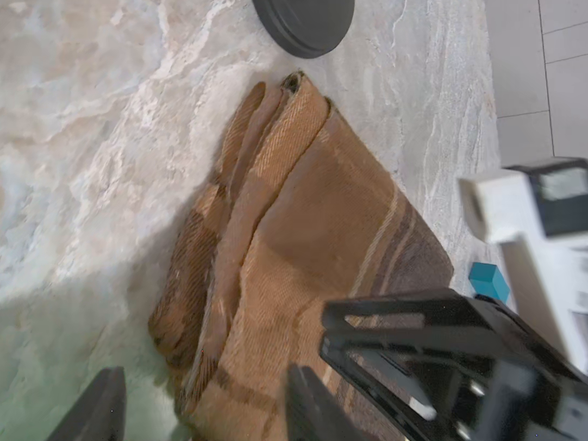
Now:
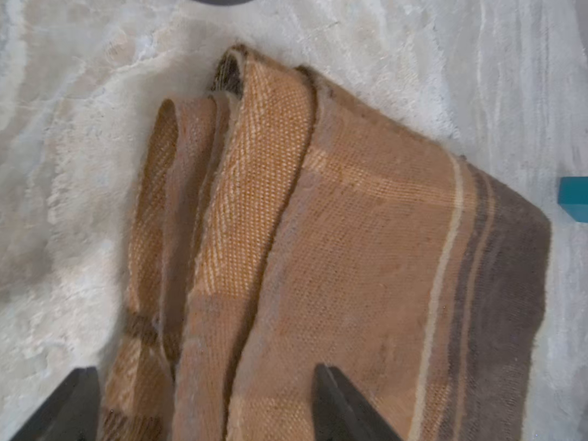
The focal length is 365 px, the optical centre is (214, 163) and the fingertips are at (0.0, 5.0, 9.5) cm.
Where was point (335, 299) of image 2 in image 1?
[316, 214]
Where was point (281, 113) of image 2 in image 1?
[313, 106]
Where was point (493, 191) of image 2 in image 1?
[415, 215]
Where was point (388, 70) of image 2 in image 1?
[369, 130]
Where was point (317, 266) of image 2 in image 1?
[310, 191]
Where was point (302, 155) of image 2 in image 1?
[317, 131]
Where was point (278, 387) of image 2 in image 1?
[276, 245]
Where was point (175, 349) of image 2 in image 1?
[236, 194]
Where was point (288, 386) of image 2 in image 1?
[280, 249]
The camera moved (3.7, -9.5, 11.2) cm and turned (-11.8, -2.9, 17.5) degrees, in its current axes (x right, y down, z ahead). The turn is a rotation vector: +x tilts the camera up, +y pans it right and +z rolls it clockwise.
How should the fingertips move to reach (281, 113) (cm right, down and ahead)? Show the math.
Match in image 1: (313, 106)
Lens distortion: small
With the camera's turn undone = (313, 106) rotated by (11.8, 2.9, -17.5) degrees = (304, -8)
Shift in y = -8 − 113 = -121 px
Pixels from centre = -8 − 163 = -171 px
Depth = (focal length × move down − pixels from centre × move ahead) / shift = (365 × (-9.5) − (-171) × 11.2) / (-121) = (-3467.5 − (-1915.2)) / (-121) = -1552.3 / (-121) = 12.8 cm
Right of the camera ≈ 2.4 cm
Down from the camera ≈ -1.6 cm
From the fingertips = (right, down, depth) − fingertips = (2.4, -1.6, 12.8) − (0.0, 5.0, 9.5) = (2.4, -6.6, 3.3) cm
Would the fingertips close on that exact spot? no
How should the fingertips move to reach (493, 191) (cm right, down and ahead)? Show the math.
Match in image 1: (415, 215)
Lens distortion: small
With the camera's turn undone = (415, 215) rotated by (11.8, 2.9, -17.5) degrees = (437, 73)
Shift in y = 73 − 191 = -118 px
Pixels from centre = 73 − 163 = -90 px
Depth = (focal length × move down − pixels from centre × move ahead) / shift = (365 × (-9.5) − (-90) × 11.2) / (-118) = (-3467.5 − (-1008)) / (-118) = -2459.5 / (-118) = 20.8 cm
Right of the camera ≈ 16.0 cm
Down from the camera ≈ 1.4 cm
From the fingertips = (right, down, depth) − fingertips = (16.0, 1.4, 20.8) − (0.0, 5.0, 9.5) = (16.0, -3.6, 11.3) cm
Would the fingertips close on that exact spot? no
